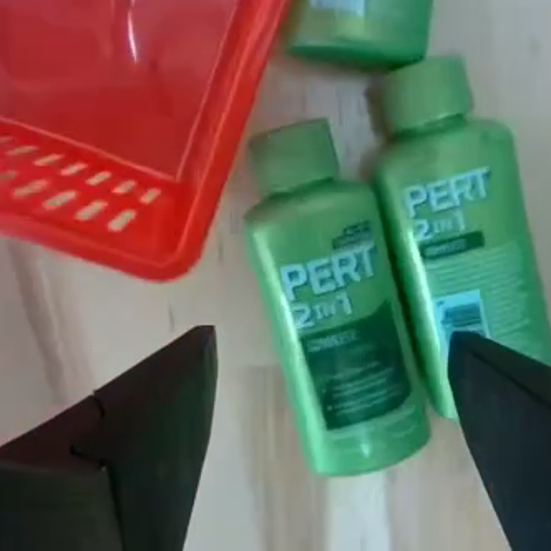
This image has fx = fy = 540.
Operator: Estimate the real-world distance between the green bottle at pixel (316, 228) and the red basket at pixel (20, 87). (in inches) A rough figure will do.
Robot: 4 in
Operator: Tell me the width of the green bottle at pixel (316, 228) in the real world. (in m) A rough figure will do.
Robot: 0.04 m
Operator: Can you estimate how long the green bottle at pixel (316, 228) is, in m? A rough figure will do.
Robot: 0.10 m
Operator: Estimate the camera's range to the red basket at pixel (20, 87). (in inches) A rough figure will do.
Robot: 6 in
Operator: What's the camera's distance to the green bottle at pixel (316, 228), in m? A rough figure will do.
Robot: 0.14 m
